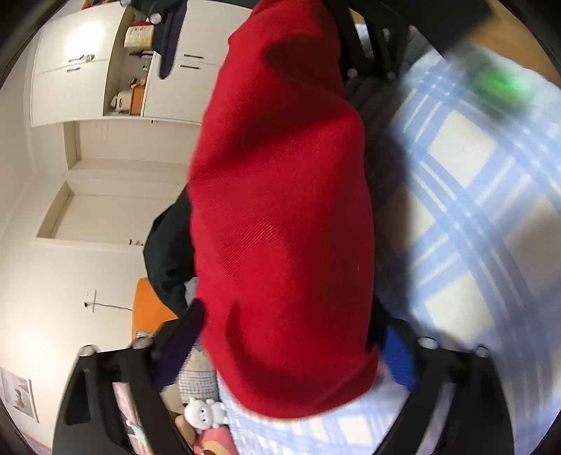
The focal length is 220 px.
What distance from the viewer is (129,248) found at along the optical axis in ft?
4.18

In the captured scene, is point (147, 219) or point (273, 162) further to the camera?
point (147, 219)

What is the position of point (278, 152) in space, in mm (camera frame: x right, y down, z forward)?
(-2, -34, 78)

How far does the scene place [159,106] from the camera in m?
0.90

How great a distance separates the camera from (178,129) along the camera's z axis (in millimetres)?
1535

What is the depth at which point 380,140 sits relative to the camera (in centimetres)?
12.2

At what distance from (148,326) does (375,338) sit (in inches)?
41.38

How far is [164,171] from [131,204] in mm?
436

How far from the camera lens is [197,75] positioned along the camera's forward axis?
81.1 centimetres

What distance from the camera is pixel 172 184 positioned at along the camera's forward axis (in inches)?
67.74

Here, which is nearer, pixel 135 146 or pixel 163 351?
pixel 163 351

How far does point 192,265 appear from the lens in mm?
396

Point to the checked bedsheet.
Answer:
(456, 210)

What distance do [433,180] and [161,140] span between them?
81.98 inches

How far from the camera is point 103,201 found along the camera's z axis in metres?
1.47

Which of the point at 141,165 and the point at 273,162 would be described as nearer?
the point at 273,162

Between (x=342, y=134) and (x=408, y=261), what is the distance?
77 millimetres

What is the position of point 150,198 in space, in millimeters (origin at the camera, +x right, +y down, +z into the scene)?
(-1233, -404, 1721)
